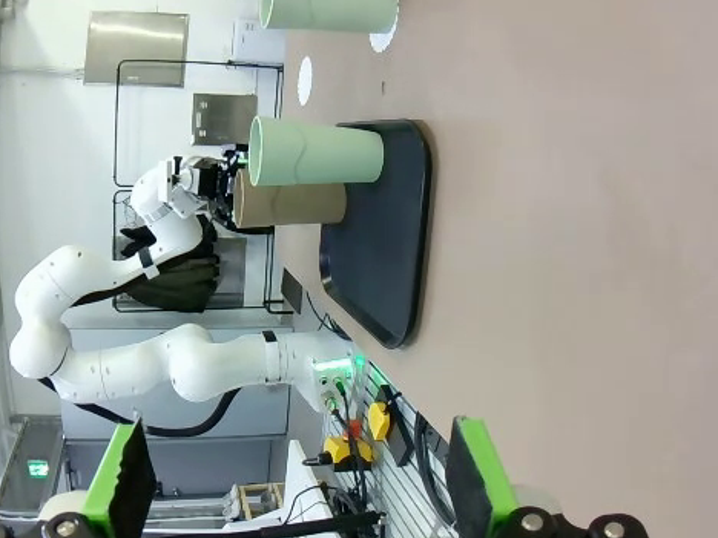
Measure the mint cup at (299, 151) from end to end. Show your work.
True size ~ 16.9 cm
Endpoints: (249, 151), (382, 151)
Size in pixels = 382 - 249 = 133 px
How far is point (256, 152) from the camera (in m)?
0.688
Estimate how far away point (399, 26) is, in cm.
61.0
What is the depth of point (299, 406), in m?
4.394
